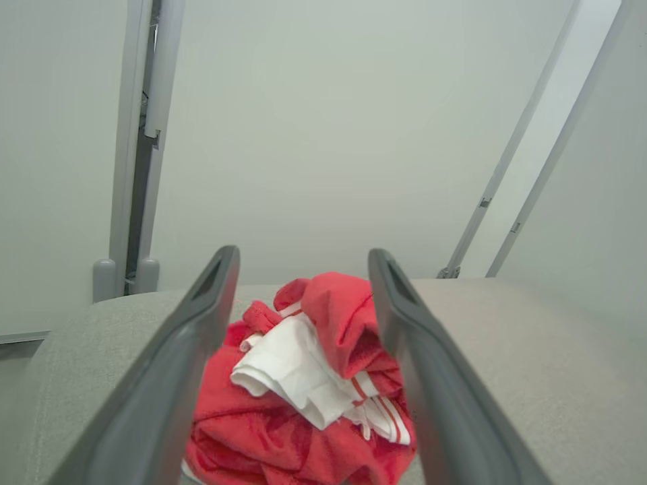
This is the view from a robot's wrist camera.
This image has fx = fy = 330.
Operator: Depth estimate for pixel x=19, y=94, please.
A. 227 millimeters B. 442 millimeters
Robot: B
Operator: Let me know the depth of pixel x=623, y=397.
A. 456 millimeters B. 665 millimeters
Robot: A
Operator: What's the depth to pixel x=193, y=25?
A. 524 millimeters B. 326 millimeters C. 842 millimeters
Robot: A
Operator: Which lies at the greater depth: pixel x=213, y=231 or pixel x=193, y=317?
A. pixel x=193, y=317 B. pixel x=213, y=231
Robot: B
Operator: Depth of pixel x=390, y=301 from the viewer?
A. 181 millimeters B. 88 millimeters C. 373 millimeters
Robot: B
Operator: Depth estimate for pixel x=340, y=282, please.
A. 428 millimeters B. 1425 millimeters C. 781 millimeters D. 235 millimeters
Robot: D
